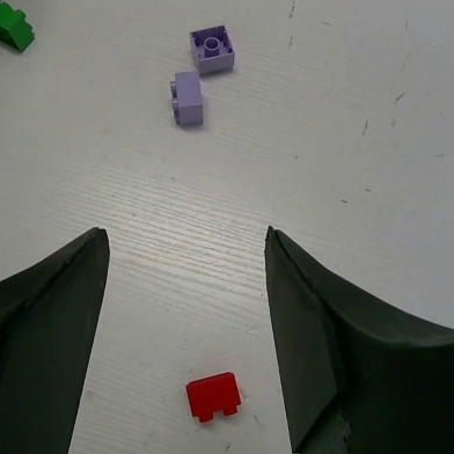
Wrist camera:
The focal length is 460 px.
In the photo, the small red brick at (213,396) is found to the right of the gripper.
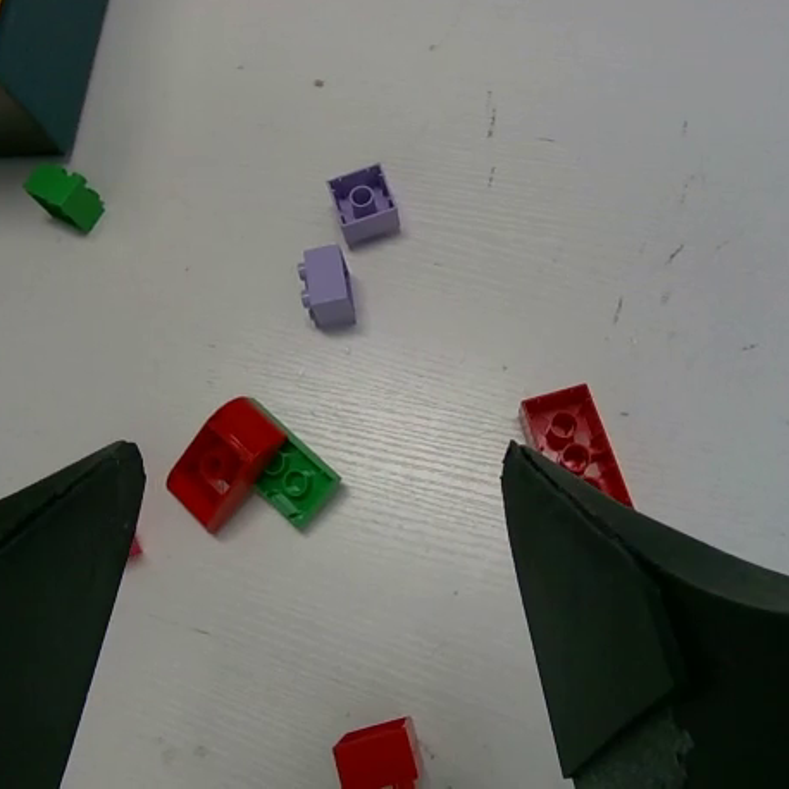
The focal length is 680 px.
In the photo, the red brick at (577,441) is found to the right of the gripper.
